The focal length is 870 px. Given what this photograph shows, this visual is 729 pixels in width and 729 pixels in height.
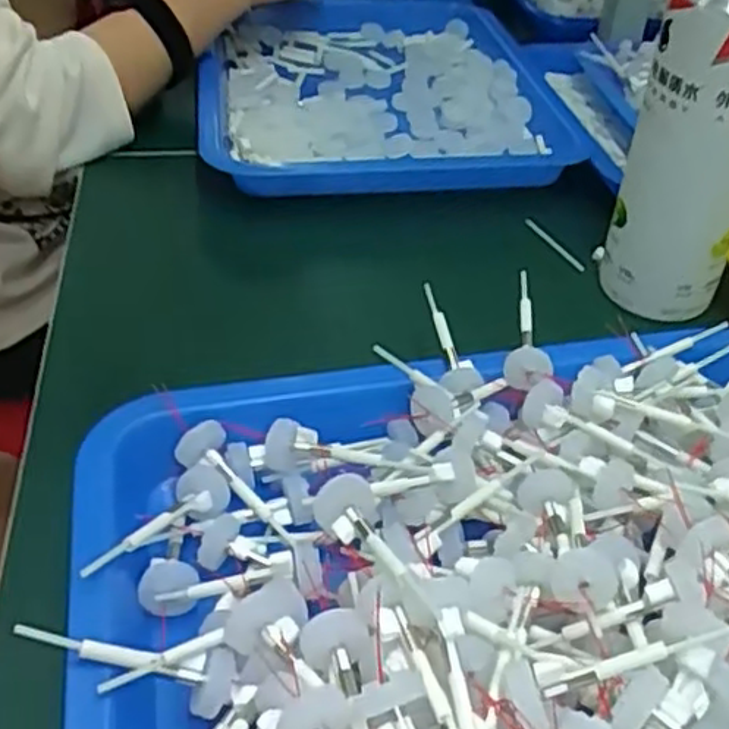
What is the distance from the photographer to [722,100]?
1.305 feet

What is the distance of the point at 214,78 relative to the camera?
2.141ft

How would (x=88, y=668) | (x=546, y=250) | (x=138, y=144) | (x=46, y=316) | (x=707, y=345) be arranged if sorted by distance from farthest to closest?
(x=46, y=316) → (x=138, y=144) → (x=546, y=250) → (x=707, y=345) → (x=88, y=668)

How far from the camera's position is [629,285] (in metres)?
0.483

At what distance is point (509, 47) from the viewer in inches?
30.11

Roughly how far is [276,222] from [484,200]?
0.142m

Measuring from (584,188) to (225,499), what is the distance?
0.350 meters

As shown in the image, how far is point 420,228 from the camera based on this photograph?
561 millimetres

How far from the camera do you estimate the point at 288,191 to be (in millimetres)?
559

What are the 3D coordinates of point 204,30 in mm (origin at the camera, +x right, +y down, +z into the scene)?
(-119, -250, 643)

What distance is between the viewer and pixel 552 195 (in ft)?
1.904

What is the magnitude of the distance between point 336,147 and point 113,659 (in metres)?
0.410

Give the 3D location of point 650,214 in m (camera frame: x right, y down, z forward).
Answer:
(0.155, -0.081, 0.456)

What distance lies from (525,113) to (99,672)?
0.508m

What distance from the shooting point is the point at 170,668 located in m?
0.287

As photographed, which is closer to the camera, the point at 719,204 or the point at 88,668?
the point at 88,668

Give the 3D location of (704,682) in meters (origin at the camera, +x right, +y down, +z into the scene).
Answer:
(0.102, 0.095, 0.258)

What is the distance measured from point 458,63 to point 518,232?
0.847 ft

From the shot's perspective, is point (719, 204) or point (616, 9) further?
point (616, 9)

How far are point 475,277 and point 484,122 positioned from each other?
16.7 cm

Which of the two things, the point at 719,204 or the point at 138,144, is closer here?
the point at 719,204

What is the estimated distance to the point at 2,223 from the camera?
2.573 feet

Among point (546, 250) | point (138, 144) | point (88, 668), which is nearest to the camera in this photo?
point (88, 668)
